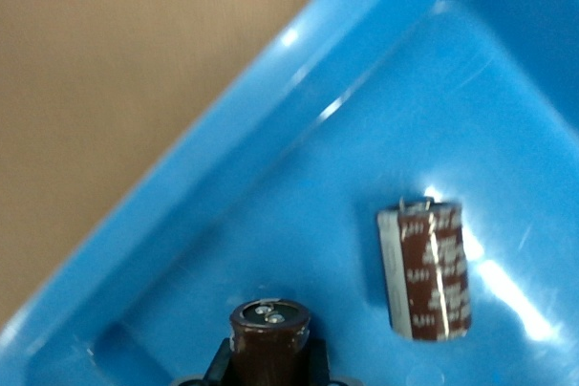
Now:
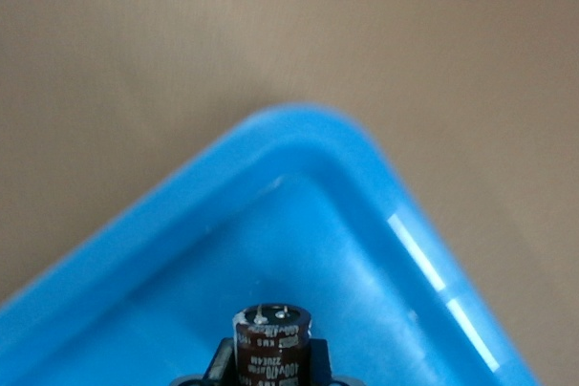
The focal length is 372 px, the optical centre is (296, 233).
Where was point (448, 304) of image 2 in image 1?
out of view
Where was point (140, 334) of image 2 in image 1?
[275, 223]
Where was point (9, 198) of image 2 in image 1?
[113, 80]
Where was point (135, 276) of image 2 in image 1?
[268, 145]
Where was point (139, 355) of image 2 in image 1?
[274, 248]
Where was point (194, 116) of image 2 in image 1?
out of view
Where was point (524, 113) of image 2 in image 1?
out of view
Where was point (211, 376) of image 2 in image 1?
on the gripper
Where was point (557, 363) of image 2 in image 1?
out of view
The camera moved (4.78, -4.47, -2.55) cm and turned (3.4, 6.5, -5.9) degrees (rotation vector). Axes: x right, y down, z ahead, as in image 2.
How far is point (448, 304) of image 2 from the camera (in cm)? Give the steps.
Match in image 1: out of view, so can't triangulate
Estimated depth ≈ 14.6 cm
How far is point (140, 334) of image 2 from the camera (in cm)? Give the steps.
Match in image 1: (275, 223)
Lens distortion: small
Corrected for the turn = (275, 223) rotated by (-3.4, -6.5, 5.9) degrees = (232, 241)
Disparity in y = 241 - 334 = -93 px
Pixels from centre = 241 - 233 = 8 px
Depth = (focal length × move down - pixels from centre × move ahead) / disparity = (372 × (-4.47) - 8 × (-2.55)) / (-93) = (-1662.84 - (-20.4)) / (-93) = -1642.44 / (-93) = 17.7 cm
